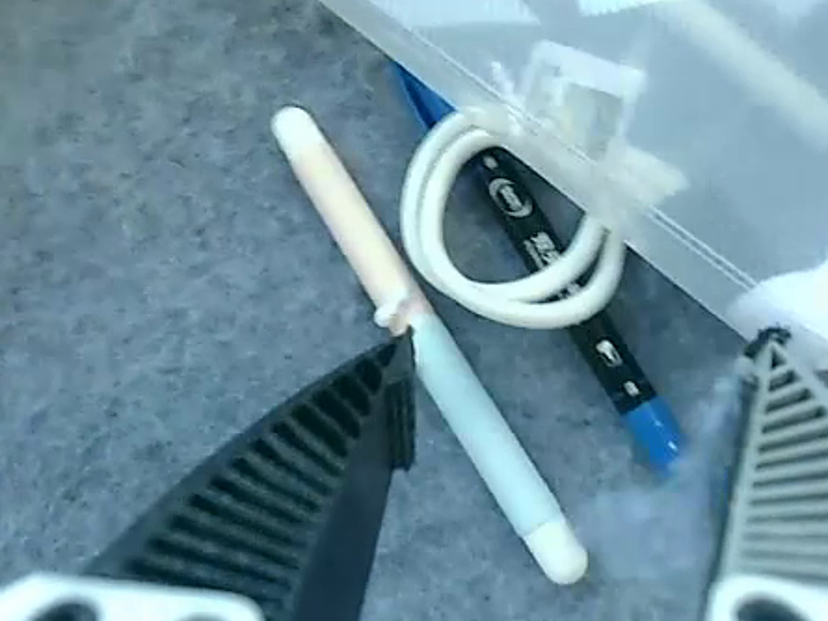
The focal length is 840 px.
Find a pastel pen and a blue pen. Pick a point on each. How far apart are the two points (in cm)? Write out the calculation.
Pastel pen: at (488, 437), depth ≈ 20.0 cm
Blue pen: at (590, 343), depth ≈ 19.8 cm
Gap across the image ≈ 3.3 cm
Depth gap = 20.0 - 19.8 = 0.2 cm
Distance = √(gap across the image² + depth gap²) = √(3.3² + 0.2²) = 3.3 cm
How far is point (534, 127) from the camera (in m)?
0.200
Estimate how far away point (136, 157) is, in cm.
25.3
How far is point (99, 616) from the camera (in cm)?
7.4
